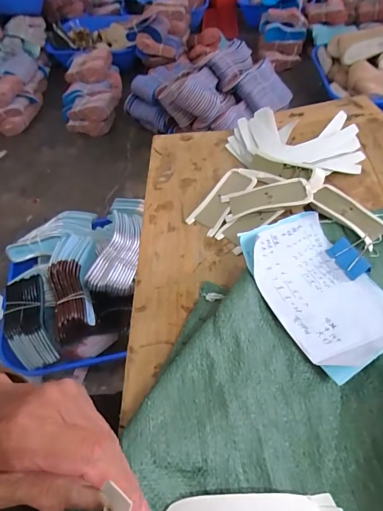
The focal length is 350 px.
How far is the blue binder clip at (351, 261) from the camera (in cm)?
43.7
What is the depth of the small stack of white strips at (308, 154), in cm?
57.8
